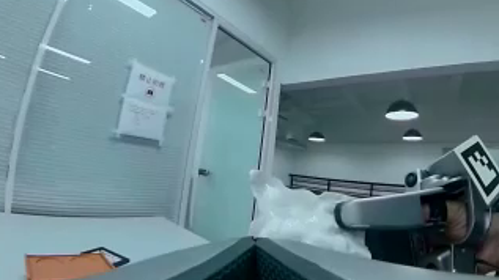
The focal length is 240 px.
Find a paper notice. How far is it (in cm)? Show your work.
Location: (145, 106)
Edge pixels: (121, 97), (171, 107)
Apparent size = √((171 − 121)² + (107 − 97)²) = 51 px
True size ≈ 33.3 cm
Distance from the camera = focal length × true size / apparent size = 240 × 33.3 / 51 = 156.7 cm
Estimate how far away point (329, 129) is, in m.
5.93
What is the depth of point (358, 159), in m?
5.93
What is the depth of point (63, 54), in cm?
107.0
